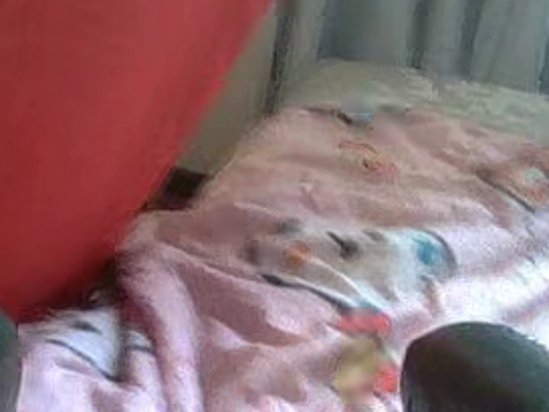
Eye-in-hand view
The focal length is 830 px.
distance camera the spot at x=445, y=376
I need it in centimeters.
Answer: 9.4 cm
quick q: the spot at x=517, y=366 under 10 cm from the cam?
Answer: Yes
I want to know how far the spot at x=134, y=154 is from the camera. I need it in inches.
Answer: 25.1 in
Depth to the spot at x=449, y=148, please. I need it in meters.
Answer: 1.175 m
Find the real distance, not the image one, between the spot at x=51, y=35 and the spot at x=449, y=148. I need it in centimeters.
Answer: 85.4 cm
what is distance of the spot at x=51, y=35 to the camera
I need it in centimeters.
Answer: 39.1 cm
